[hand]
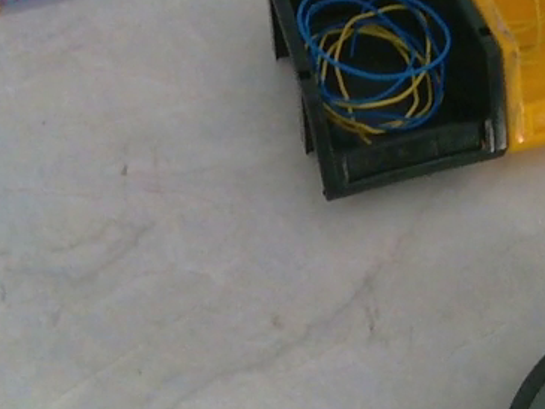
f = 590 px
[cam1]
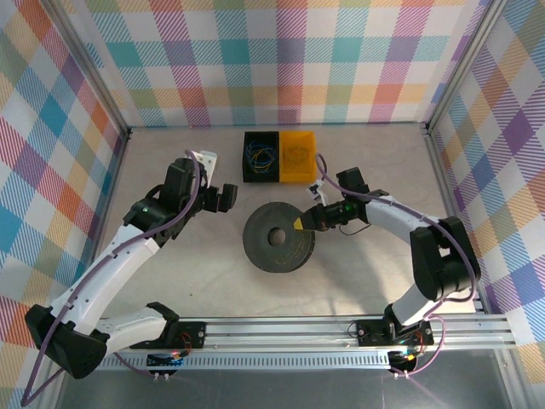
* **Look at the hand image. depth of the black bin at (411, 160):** 36.7 cm
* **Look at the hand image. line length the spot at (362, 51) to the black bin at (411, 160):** 12.3 cm
